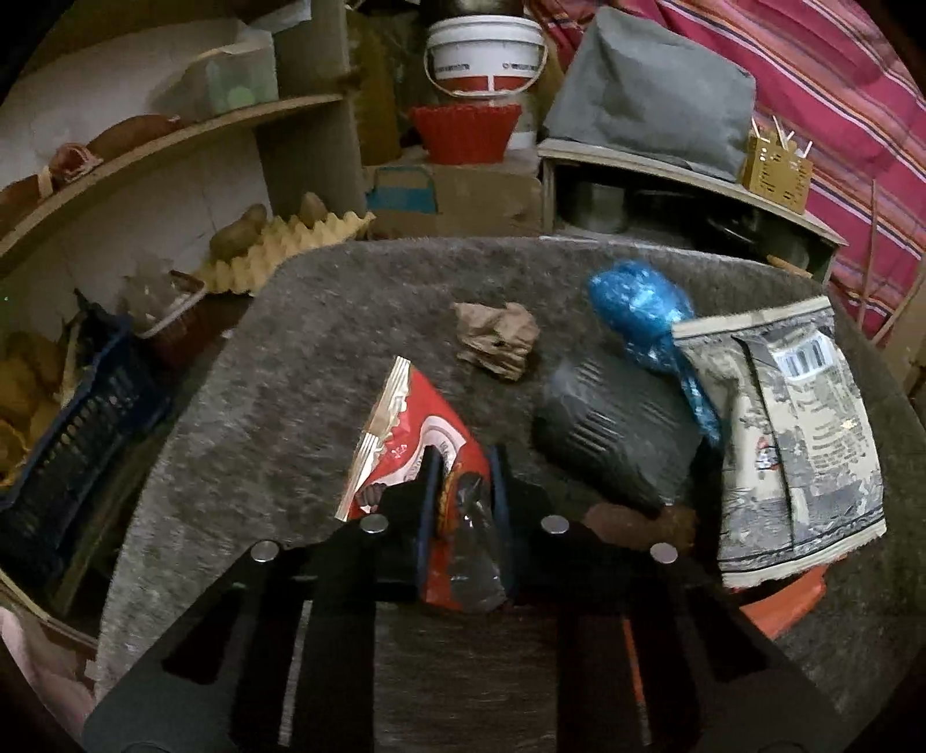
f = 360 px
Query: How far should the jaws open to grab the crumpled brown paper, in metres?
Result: About 0.045 m.
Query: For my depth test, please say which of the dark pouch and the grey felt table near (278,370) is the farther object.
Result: The grey felt table.
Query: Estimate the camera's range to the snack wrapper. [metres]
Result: About 0.132 m.
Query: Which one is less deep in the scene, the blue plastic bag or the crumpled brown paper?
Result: The blue plastic bag.
